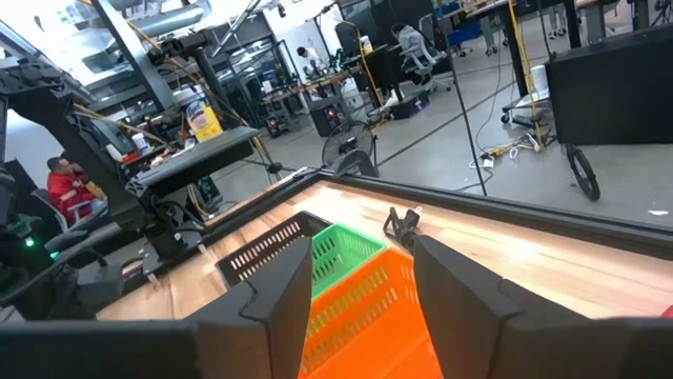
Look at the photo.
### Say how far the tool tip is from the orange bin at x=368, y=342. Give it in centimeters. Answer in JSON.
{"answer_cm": 24.0}

